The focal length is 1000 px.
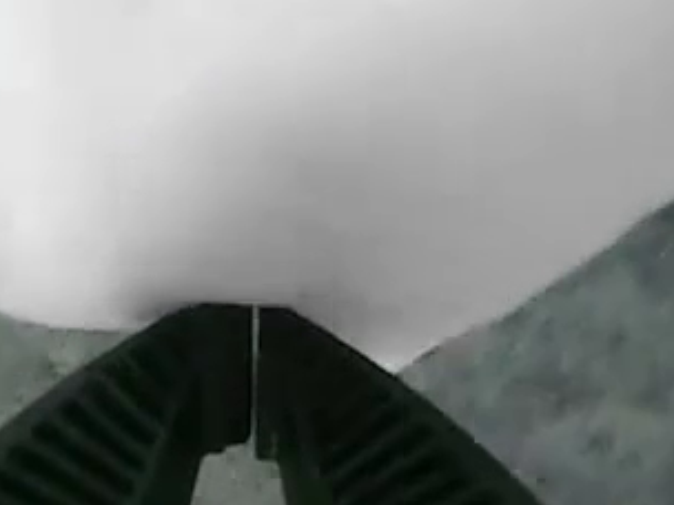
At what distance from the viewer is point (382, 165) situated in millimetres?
128

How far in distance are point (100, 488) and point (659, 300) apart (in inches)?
3.26

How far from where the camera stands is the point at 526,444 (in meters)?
0.167

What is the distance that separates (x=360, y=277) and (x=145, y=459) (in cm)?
5.1

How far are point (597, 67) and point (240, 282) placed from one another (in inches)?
2.32

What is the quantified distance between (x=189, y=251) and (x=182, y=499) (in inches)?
1.57

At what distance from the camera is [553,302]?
0.144 metres

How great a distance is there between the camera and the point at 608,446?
165mm

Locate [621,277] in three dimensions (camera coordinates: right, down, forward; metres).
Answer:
(0.039, 0.003, 0.139)

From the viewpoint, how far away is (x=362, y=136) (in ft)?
0.409

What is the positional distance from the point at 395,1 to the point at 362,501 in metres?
0.054

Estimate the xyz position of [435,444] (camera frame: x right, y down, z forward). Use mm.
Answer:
(10, 19, 103)

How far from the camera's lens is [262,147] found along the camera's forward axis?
0.127 meters

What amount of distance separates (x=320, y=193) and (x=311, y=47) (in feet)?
0.074

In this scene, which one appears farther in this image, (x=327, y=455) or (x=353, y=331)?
(x=353, y=331)

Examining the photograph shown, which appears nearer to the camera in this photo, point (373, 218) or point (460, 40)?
point (460, 40)

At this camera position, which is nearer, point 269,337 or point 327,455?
point 327,455

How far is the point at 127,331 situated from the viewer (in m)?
0.155

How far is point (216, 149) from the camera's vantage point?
0.420 ft

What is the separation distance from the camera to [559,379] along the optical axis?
0.508ft

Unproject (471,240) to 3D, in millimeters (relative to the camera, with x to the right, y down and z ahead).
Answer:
(18, -2, 136)

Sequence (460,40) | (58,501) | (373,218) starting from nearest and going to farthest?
(58,501)
(460,40)
(373,218)

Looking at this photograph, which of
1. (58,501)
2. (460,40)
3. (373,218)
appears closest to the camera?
(58,501)
